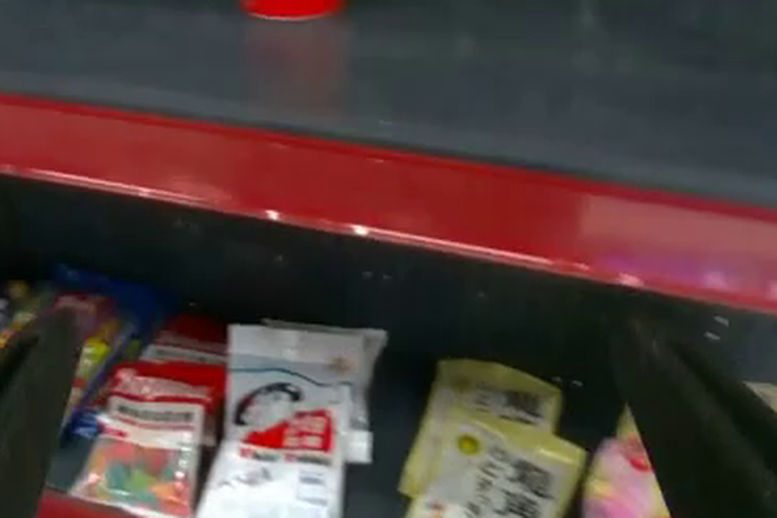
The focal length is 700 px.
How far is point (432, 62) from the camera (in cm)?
37.5
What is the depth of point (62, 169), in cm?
34.3
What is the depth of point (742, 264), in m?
0.28
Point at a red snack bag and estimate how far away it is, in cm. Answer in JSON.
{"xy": [137, 479], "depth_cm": 64.9}
